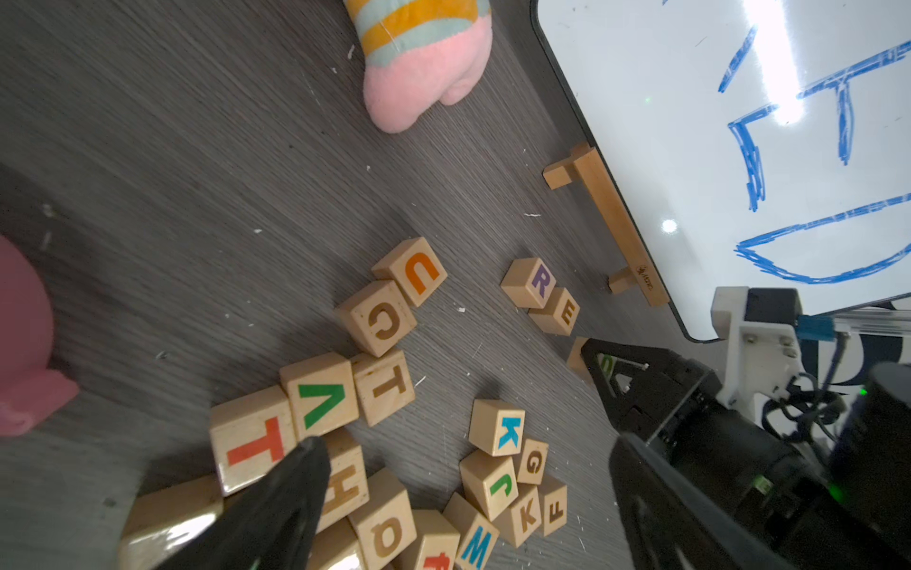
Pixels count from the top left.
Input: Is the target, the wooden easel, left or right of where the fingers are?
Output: right
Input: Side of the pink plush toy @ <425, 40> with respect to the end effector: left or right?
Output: left
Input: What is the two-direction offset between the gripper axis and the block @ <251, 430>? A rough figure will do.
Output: left: 4 inches, down: 1 inch
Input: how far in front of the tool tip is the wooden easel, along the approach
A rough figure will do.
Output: 9 inches
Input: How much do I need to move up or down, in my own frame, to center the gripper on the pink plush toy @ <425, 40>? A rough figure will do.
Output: up: 4 inches
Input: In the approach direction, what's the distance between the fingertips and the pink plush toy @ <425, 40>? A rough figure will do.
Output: 5 inches
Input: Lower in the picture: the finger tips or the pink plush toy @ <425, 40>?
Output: the finger tips
